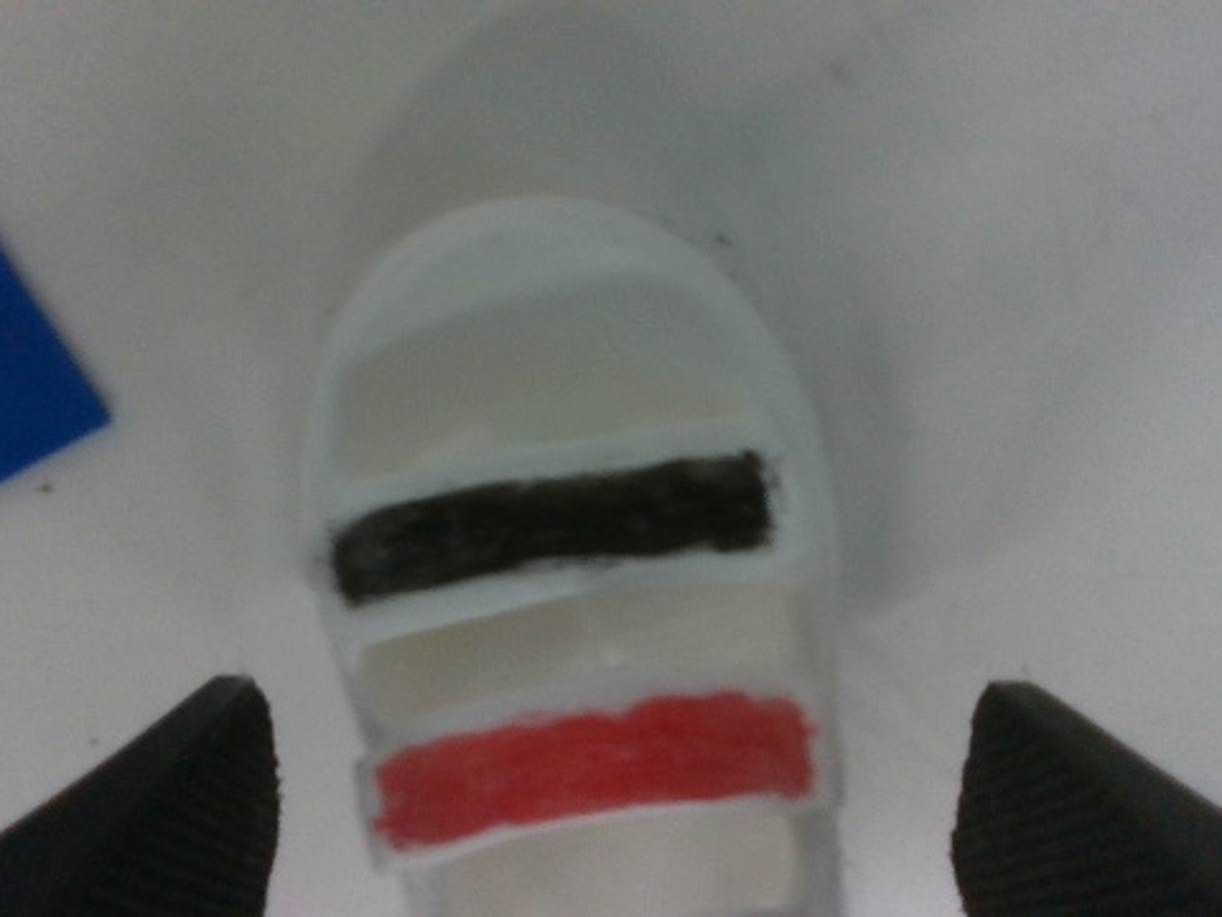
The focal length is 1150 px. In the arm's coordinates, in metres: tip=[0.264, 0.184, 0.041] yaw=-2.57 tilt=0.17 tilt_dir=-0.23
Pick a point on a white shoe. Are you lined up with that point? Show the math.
White shoe: at (571, 587)
Spot straight below the gripper: (619, 763)
Offset right in the image: about -0.005 m
Offset up in the image: about 0.020 m
Image right, in the arm's axes = (cos(yaw), sin(yaw)) = (cos(-2.57), sin(-2.57)) = (-0.841, -0.541)
Image up, in the arm's axes = (-sin(yaw), cos(yaw)) = (0.541, -0.841)
Move = offset right * image right + offset up * image up = -0.005 * (-0.841, -0.541) + 0.020 * (0.541, -0.841) = (0.015, -0.014) m
Goal = tip + move = (0.264, 0.184) + (0.015, -0.014) = (0.279, 0.170) m
Length of the move = sqrt(0.015^2 + (-0.014)^2) = 0.021 m
Lined up (within 0.02 m)? 0.021 >= 0.02, so no
